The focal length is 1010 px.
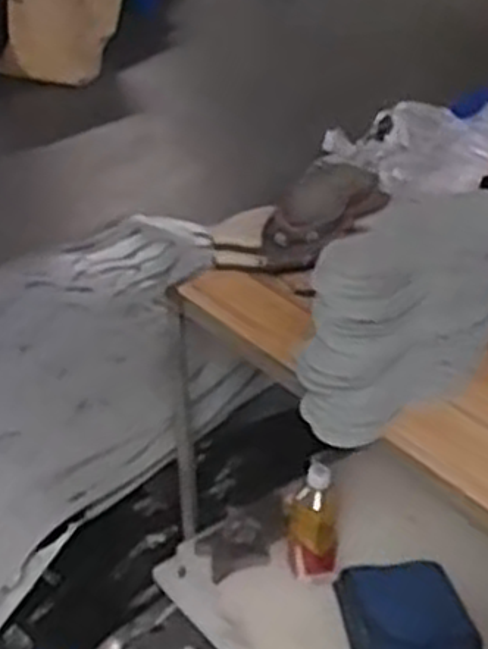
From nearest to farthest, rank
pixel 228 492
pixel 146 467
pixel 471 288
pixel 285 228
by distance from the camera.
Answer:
1. pixel 471 288
2. pixel 285 228
3. pixel 146 467
4. pixel 228 492

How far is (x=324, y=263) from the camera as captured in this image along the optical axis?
3.350ft

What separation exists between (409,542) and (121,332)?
558mm

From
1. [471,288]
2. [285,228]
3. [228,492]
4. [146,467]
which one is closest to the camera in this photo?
[471,288]

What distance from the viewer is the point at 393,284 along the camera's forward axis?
1.06m

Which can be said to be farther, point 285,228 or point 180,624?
point 180,624

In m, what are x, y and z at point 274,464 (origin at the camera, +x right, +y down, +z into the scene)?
(0.048, 0.228, 1.725)

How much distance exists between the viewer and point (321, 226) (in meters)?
1.38

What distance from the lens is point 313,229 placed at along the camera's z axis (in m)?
1.37

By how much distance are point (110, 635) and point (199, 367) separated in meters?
0.44

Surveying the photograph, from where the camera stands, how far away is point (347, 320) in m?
1.05

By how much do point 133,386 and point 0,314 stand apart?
0.32 metres

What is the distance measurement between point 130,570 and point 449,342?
2.303ft

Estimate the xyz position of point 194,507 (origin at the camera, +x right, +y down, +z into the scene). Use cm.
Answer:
(-7.8, 27.8, 161.0)

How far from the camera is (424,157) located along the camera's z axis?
1.42 metres

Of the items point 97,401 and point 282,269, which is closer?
point 282,269

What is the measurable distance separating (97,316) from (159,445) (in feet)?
0.94

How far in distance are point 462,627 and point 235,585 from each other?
305 millimetres

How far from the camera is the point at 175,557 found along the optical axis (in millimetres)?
1549

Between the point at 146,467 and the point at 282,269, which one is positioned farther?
the point at 146,467

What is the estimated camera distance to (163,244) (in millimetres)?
1940

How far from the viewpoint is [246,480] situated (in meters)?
1.71

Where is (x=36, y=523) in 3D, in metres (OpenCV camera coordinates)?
(-0.286, 0.270, 1.420)
